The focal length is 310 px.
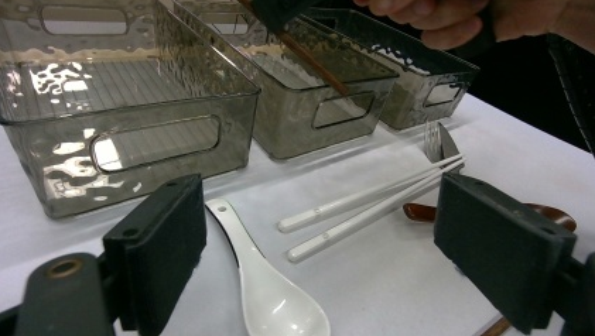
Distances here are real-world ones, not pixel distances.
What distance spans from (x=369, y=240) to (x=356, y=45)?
25.5 centimetres

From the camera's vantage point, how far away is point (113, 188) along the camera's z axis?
207mm

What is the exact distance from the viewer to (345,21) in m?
0.57

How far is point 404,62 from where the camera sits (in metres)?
0.51

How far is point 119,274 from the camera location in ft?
0.21

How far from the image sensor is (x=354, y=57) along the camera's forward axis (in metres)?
0.38

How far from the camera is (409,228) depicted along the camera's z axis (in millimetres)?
263

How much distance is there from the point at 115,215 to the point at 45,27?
27.0 centimetres

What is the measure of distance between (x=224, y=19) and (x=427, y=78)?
297mm

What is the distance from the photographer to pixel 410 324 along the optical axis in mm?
195

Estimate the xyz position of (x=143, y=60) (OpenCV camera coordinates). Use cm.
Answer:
(-20.3, -14.3, 40.1)

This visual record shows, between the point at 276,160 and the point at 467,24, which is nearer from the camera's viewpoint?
the point at 467,24

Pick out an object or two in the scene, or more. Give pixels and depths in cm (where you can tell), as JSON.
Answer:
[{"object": "white ceramic spoon", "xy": [270, 295], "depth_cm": 18.2}, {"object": "fork", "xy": [434, 146], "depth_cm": 37.4}, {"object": "dark brown spoon", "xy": [546, 213]}]

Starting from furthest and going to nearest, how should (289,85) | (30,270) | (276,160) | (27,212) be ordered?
1. (289,85)
2. (276,160)
3. (27,212)
4. (30,270)

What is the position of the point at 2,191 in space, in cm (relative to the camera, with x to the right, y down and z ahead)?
(-20.3, 1.6, 20.9)

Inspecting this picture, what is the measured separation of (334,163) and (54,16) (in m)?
0.35

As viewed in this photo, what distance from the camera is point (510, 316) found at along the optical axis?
7.1 centimetres

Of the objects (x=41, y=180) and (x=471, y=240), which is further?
(x=41, y=180)
